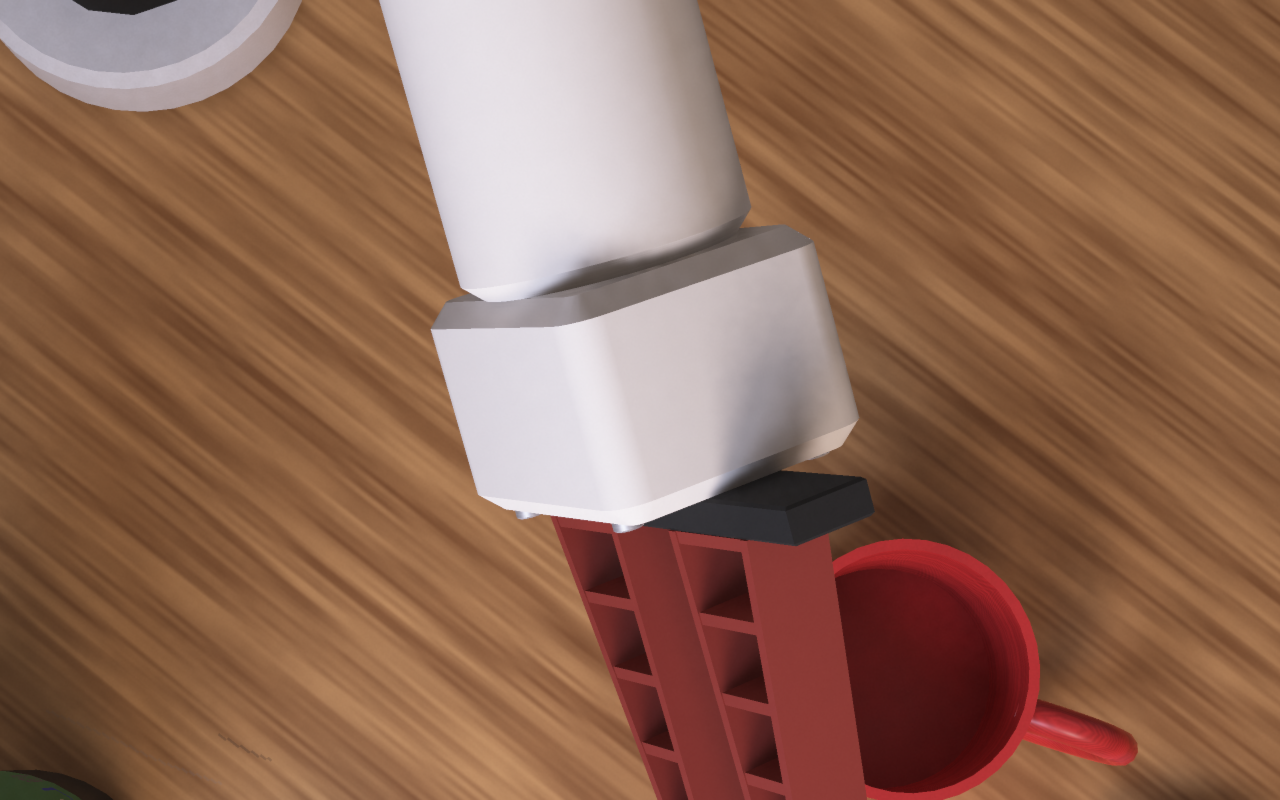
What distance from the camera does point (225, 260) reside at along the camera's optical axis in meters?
0.772

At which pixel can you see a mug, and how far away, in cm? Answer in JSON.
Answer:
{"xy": [947, 674], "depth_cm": 75.1}

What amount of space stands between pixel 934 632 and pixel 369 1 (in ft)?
0.884

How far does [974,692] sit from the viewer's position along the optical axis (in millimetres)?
750

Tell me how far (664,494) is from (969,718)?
410mm

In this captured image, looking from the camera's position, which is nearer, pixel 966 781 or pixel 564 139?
pixel 564 139

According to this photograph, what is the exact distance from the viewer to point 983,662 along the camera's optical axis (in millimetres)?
752

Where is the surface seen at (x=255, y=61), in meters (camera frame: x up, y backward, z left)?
(0.107, -0.772, 0.122)

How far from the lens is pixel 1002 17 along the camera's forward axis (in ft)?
2.573

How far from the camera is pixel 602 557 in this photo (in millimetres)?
418

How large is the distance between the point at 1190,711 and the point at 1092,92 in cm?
19.8

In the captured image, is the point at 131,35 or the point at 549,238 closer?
the point at 549,238

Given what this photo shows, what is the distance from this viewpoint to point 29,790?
67.1cm

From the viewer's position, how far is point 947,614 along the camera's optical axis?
2.472 feet

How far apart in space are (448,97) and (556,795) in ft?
1.379

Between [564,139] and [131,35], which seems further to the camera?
[131,35]

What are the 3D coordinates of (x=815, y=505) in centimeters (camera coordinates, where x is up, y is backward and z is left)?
(-1.5, -34.9, -2.5)

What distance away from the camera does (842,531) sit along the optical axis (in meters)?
0.761
